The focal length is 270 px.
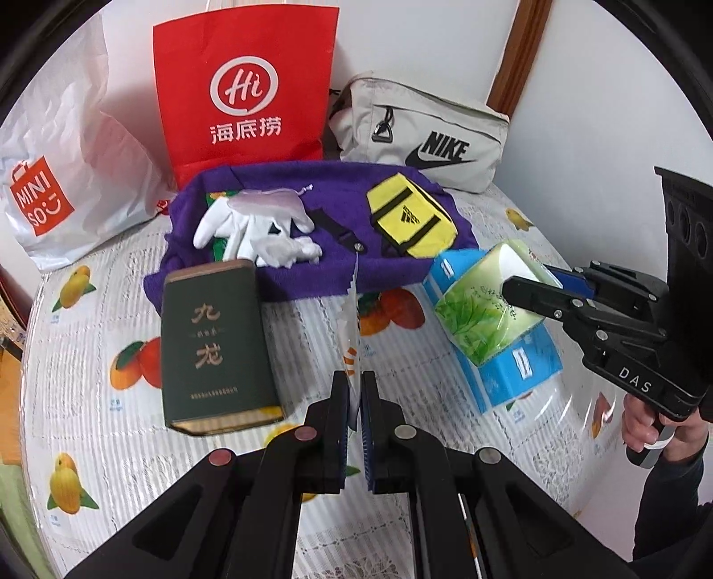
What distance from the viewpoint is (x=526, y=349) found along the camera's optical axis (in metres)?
0.201

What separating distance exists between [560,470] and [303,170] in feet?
1.643

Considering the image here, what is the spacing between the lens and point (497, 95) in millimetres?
457

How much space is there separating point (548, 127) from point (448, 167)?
1.172 feet

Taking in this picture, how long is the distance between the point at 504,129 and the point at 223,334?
0.587 m

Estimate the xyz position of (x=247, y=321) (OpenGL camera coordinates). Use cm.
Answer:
(-7.0, -0.8, -17.3)

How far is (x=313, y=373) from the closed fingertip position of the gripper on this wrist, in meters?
0.101

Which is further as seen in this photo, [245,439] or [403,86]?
[403,86]

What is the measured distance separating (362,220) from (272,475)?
32.3cm

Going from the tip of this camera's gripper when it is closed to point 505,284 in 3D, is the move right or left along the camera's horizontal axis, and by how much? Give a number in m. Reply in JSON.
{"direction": "right", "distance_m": 0.091}

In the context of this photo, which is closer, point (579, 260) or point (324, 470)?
point (324, 470)

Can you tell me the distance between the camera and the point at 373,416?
0.087 m

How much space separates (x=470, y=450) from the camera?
0.665ft

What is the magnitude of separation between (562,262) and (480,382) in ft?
1.220

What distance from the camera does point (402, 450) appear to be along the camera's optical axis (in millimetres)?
72

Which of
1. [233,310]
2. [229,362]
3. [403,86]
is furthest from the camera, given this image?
[403,86]

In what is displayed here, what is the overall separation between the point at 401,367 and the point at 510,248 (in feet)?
0.468

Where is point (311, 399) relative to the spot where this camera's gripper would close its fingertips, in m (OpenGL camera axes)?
(-0.033, -0.038, -0.082)

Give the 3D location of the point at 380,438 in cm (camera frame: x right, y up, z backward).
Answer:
(0.9, -4.0, -7.8)

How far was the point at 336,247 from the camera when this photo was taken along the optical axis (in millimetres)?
303

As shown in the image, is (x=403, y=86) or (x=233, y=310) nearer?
(x=233, y=310)

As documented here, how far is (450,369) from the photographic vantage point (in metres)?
0.248

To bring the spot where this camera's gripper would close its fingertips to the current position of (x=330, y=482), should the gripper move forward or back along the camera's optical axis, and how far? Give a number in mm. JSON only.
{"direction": "back", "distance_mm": 66}

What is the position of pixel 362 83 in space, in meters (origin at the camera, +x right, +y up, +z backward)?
(0.016, 0.352, -0.318)

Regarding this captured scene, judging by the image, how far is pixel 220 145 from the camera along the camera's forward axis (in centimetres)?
28.9

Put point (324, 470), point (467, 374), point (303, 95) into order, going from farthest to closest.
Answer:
point (303, 95)
point (467, 374)
point (324, 470)

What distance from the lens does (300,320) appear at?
25.0 centimetres
